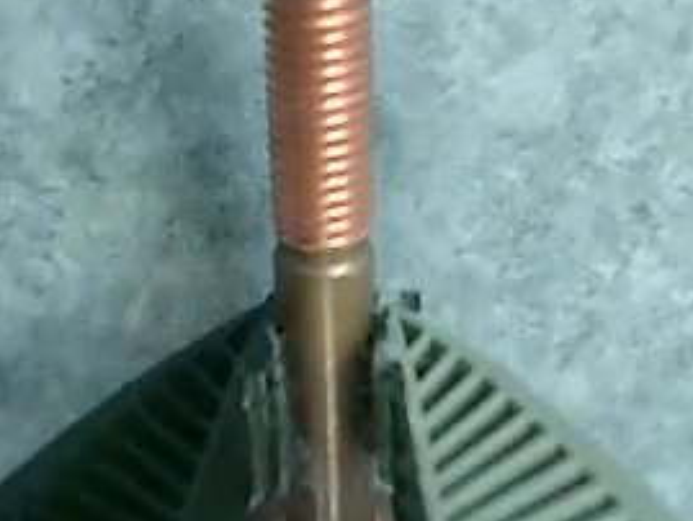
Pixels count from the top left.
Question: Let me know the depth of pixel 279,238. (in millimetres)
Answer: 118 millimetres.

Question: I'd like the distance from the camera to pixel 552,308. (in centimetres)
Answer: 14.6 centimetres.

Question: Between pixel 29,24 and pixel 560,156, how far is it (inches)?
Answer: 2.5 inches.

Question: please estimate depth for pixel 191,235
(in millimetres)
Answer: 134 millimetres.

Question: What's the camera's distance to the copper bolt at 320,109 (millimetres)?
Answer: 108 millimetres.

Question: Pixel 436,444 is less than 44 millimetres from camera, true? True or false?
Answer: False.

